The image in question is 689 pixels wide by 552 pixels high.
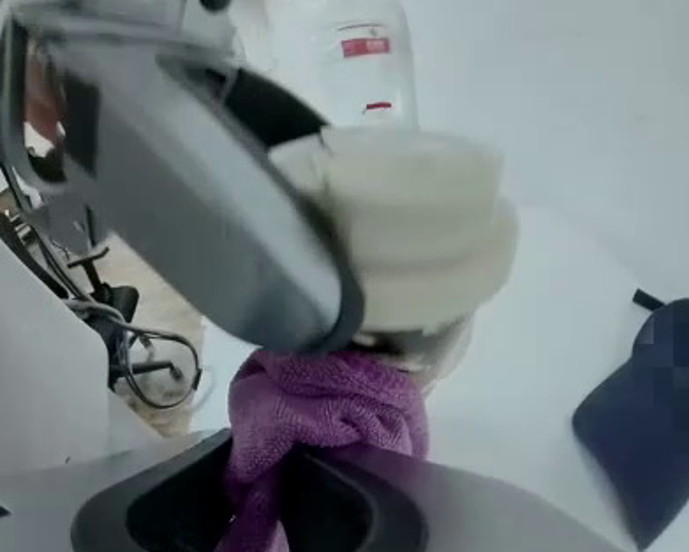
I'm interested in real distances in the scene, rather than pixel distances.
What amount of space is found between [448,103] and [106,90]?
88.1 centimetres

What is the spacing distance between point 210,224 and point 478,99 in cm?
78.4

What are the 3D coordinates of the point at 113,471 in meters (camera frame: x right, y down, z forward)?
(-0.049, 0.045, 0.036)

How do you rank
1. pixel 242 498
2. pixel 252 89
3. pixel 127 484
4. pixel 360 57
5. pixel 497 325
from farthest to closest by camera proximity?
1. pixel 360 57
2. pixel 497 325
3. pixel 252 89
4. pixel 242 498
5. pixel 127 484

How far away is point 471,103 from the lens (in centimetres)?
63.1

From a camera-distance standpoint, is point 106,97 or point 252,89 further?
point 252,89

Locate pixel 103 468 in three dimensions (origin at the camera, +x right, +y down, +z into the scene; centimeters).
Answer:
(-5.2, 4.5, 3.5)

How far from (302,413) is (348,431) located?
0.046 ft

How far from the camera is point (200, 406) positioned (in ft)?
0.66

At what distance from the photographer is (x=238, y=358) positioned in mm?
240

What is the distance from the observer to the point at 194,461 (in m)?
0.05

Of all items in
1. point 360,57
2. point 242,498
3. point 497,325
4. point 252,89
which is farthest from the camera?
point 360,57

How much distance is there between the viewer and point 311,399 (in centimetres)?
6.6

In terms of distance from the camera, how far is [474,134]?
0.66 m

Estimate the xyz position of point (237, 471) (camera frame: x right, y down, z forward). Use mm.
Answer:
(-27, 56, 60)

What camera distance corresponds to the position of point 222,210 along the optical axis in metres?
0.05

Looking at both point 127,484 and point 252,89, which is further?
point 252,89

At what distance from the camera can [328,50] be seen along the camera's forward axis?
0.76 meters

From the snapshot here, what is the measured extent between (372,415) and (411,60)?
3.481 ft

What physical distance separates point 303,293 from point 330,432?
1.53 inches

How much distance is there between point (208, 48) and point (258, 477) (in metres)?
0.19

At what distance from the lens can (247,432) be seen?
0.209ft

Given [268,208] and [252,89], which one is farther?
[252,89]
